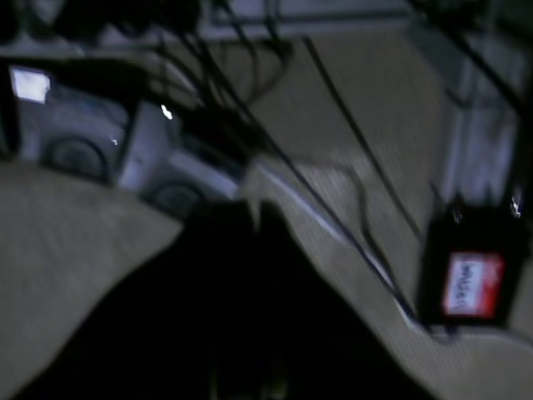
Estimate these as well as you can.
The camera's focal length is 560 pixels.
Which side edge of the image, left or right, would the power strip reach first if pushed sideways along the shortest route out?
left
In photo terms, if a rope tied to the power strip is pulled rightwards, does the power strip move away from the centre or toward the centre?
toward the centre
